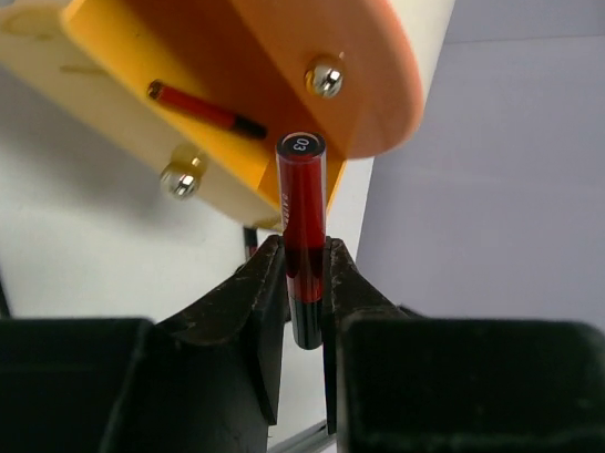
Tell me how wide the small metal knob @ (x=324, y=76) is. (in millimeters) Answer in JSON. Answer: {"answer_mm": 20}
